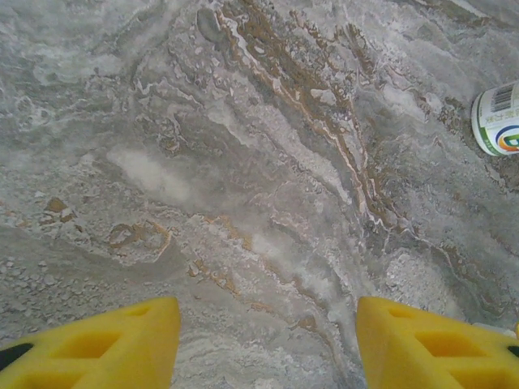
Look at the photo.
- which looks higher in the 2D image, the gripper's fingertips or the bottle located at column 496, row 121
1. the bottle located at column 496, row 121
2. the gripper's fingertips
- 1.
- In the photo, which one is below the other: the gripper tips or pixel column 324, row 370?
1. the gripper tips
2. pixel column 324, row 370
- 2.
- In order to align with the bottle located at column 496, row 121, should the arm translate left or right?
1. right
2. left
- 1.
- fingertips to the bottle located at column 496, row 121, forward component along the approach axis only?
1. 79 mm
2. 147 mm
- 2.
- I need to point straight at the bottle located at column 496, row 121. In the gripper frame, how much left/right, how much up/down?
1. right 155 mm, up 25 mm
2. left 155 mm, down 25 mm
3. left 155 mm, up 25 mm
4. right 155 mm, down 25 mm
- 1.
